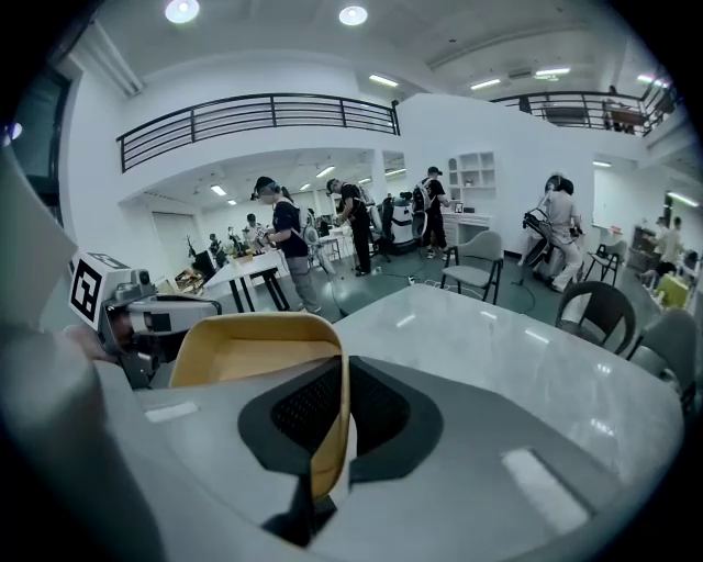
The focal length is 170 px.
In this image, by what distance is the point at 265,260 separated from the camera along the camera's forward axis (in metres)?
1.499

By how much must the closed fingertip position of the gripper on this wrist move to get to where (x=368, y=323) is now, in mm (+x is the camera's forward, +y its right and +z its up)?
(414, 74, -97)

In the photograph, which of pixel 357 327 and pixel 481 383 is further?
pixel 357 327

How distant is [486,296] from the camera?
3.504 feet

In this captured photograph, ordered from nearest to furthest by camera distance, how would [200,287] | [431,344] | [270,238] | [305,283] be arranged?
[431,344], [270,238], [305,283], [200,287]

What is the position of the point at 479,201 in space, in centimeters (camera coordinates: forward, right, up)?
(244.9, 243.9, 139.7)

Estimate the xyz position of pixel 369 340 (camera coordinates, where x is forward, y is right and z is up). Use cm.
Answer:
(45.0, 6.2, -18.2)

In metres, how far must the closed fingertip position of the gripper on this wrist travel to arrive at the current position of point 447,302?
0.563

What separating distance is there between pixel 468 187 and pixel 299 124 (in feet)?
11.392

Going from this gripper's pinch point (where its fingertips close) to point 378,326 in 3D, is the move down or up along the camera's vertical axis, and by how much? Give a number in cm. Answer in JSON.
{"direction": "down", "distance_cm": 10.1}

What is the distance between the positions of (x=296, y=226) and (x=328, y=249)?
2227 mm

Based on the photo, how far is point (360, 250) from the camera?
2507mm

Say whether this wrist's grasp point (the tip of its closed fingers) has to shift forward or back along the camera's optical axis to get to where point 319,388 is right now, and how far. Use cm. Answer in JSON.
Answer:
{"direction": "back", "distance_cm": 3.3}

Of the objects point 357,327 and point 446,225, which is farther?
point 446,225

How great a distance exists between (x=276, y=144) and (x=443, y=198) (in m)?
3.026

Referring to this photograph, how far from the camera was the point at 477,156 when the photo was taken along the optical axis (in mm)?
2099

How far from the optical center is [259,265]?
138.0 centimetres

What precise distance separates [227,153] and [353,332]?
11.515 feet

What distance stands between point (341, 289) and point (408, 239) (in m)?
1.853

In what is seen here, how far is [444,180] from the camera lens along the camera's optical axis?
2847 millimetres

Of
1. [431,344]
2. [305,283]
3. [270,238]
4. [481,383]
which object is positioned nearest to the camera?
[481,383]

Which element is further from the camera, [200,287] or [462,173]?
[200,287]

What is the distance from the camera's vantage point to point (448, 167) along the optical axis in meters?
2.655

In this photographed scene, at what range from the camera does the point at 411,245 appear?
327.9 cm

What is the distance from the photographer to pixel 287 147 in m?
2.538

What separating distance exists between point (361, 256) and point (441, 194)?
1.543 metres

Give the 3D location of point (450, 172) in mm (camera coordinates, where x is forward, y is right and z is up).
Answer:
(2672, 2047, 2065)
